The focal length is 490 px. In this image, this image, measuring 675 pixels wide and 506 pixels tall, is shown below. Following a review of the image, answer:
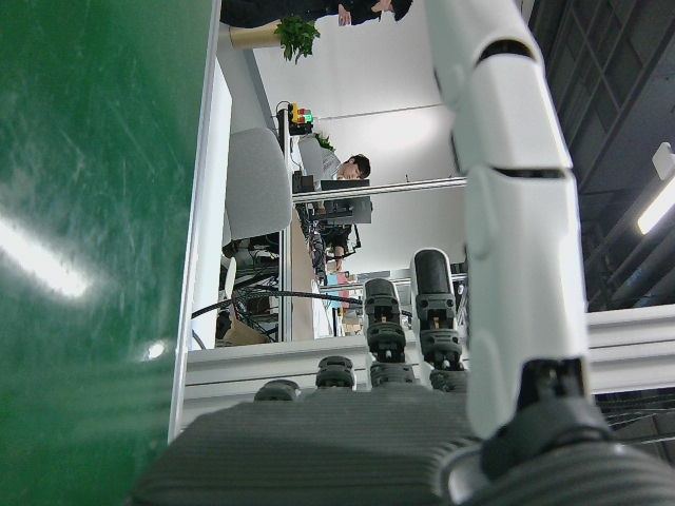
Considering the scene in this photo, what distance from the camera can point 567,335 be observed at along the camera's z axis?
0.546 ft

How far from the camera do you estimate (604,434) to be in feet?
0.49

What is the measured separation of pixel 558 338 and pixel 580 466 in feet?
0.15

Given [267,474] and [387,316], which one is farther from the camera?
[387,316]

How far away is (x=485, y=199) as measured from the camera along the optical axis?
0.19m

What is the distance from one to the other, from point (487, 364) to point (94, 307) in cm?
16.9

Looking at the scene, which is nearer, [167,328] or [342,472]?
[342,472]

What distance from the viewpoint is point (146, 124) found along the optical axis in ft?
0.93

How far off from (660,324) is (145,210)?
0.42 meters

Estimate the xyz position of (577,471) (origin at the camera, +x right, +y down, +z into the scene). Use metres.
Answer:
(0.065, 0.059, 0.133)

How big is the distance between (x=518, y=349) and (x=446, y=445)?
42 mm

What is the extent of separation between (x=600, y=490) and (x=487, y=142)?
0.13 meters

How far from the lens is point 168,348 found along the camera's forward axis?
0.28 meters

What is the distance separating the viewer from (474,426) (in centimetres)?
17.7

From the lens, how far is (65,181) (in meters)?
0.21

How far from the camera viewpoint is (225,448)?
17.9 centimetres

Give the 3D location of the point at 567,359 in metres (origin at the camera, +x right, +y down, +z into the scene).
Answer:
(0.078, 0.035, 0.166)

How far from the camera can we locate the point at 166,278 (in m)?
0.28

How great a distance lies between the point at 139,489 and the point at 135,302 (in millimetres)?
107

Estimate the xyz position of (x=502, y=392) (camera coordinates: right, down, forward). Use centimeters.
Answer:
(5.6, 4.6, 16.7)

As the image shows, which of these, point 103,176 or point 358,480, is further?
point 103,176
